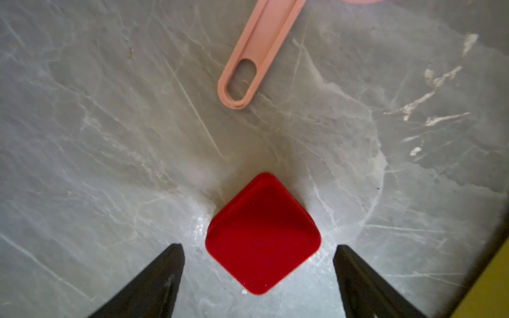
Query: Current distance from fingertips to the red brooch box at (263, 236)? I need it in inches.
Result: Roughly 0.5 inches
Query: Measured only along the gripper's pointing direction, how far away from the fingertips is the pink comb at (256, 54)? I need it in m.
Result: Roughly 0.055 metres
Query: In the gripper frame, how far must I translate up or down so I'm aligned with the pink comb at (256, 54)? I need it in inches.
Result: Up: 3.5 inches
